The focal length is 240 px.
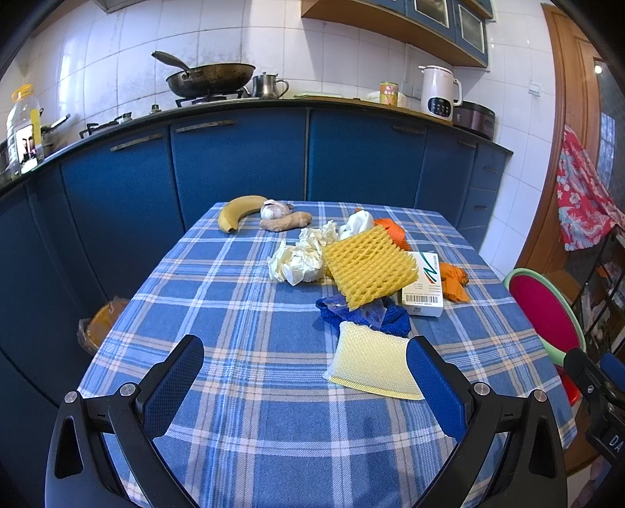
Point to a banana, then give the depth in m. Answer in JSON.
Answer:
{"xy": [240, 211], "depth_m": 0.442}

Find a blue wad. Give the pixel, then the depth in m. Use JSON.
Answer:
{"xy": [395, 319], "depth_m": 0.223}

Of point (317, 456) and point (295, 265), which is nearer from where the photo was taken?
point (317, 456)

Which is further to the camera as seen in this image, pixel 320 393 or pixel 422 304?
pixel 422 304

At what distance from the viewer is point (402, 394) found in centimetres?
17.3

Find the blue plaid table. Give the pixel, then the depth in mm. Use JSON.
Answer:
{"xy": [242, 313], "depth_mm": 253}

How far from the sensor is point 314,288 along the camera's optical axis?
0.29 metres

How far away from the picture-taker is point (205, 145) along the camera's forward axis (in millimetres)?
536

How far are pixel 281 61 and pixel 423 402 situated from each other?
126.7 centimetres

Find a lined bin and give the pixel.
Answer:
[100, 324]

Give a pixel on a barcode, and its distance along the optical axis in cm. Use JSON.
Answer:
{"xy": [422, 299], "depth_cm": 24.4}

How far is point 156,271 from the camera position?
0.30m

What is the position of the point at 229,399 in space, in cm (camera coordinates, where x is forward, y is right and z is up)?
(17.0, -6.4, -10.9)

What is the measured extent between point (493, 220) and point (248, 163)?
144.7 cm

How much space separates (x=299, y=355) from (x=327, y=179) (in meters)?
0.61

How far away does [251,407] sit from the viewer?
0.17m

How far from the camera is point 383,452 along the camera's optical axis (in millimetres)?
135

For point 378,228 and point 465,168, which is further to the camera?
point 465,168

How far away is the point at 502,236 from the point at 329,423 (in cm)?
156.5

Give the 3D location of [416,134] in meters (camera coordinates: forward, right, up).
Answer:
(0.709, 0.396, 0.477)

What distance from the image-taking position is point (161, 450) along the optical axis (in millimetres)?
120

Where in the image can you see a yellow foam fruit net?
[369,268]

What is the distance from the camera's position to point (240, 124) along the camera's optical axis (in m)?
0.54
